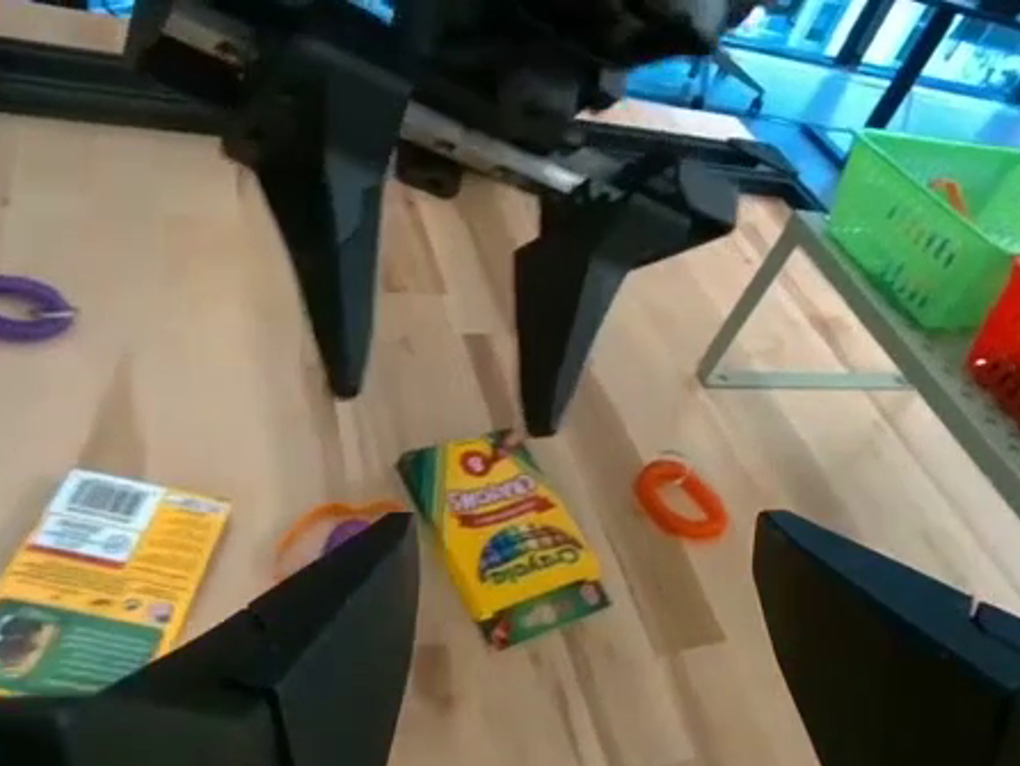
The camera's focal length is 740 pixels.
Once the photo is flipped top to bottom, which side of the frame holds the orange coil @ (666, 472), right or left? right
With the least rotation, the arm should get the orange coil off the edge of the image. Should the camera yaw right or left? left
